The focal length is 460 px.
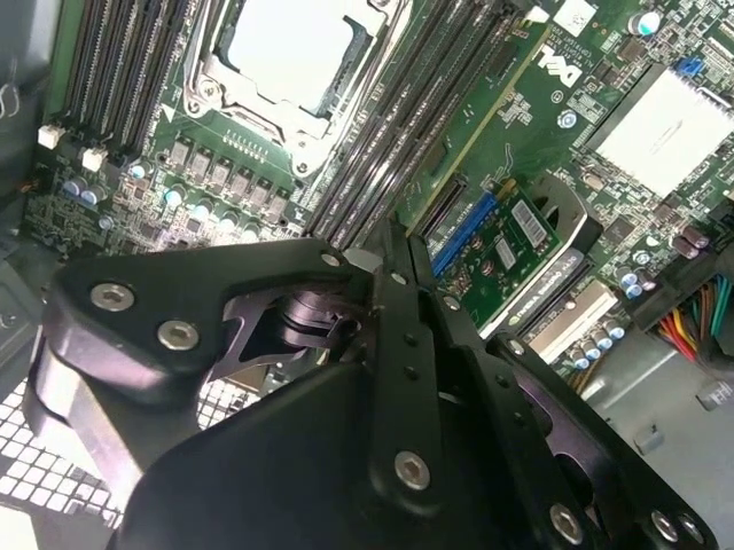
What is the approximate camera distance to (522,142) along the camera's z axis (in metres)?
0.211

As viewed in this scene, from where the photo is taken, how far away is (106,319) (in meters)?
0.069

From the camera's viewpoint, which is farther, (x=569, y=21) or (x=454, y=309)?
(x=569, y=21)

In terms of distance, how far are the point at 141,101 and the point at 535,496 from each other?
217 millimetres

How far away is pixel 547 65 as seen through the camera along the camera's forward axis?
0.193 metres

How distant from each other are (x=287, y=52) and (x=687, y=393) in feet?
0.802

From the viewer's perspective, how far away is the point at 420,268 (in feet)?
0.498

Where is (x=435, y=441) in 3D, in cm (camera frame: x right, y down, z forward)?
(1.1, 2.7, 7.2)

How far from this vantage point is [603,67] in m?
0.192

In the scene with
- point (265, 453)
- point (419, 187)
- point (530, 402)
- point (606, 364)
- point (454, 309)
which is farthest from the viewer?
point (606, 364)

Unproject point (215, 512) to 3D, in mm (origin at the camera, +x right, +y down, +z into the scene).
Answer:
(-18, 29, 55)

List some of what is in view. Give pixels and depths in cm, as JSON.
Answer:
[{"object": "socket", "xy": [291, 56], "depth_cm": 18.9}]

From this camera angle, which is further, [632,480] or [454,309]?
[454,309]

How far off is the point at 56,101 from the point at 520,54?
206 millimetres

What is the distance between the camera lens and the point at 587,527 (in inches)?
2.70

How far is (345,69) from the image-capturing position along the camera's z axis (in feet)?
0.632

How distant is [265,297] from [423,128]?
0.138 metres

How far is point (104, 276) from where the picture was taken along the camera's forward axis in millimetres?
76
